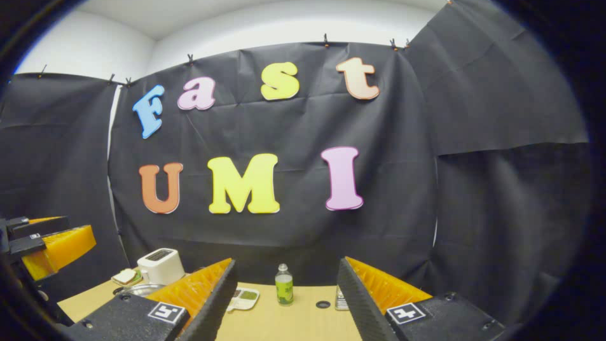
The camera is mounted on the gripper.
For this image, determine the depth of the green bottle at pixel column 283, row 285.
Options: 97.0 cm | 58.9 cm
58.9 cm
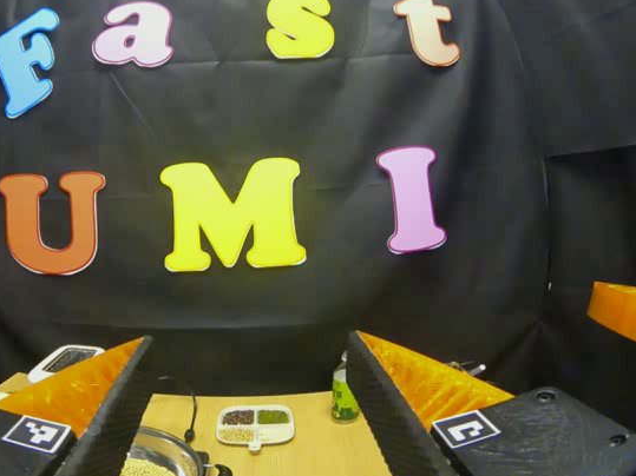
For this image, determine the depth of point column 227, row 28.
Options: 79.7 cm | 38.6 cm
79.7 cm
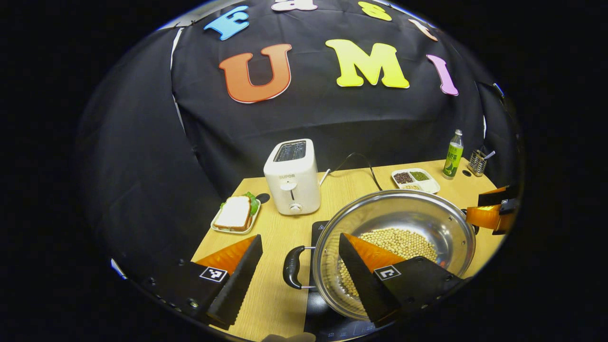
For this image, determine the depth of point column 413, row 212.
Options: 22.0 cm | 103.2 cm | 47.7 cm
22.0 cm
